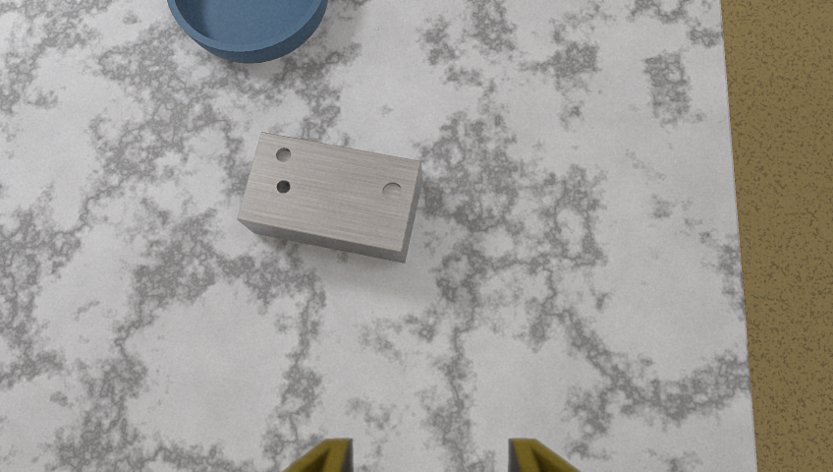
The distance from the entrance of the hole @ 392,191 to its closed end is 3 mm.
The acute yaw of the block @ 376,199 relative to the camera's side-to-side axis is 12°.
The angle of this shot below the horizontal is 77°.
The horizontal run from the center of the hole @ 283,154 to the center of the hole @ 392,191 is 69 mm.
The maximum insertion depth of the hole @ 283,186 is 11 mm.
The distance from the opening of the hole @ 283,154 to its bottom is 5 mm.
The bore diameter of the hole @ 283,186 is 8 mm.
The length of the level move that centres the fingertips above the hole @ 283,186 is 157 mm.
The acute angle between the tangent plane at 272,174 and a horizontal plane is 0°.
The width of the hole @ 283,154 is 9 mm.
